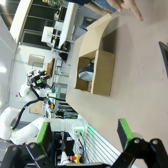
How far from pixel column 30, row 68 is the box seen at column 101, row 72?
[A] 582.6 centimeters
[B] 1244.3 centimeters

A

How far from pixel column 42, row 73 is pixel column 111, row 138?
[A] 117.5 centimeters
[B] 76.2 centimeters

B

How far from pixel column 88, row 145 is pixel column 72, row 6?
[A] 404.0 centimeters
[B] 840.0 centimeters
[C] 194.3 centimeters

C

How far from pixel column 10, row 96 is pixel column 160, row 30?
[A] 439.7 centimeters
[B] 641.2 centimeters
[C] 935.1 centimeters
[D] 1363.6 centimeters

B

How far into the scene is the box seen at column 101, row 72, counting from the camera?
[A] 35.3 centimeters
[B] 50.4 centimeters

B

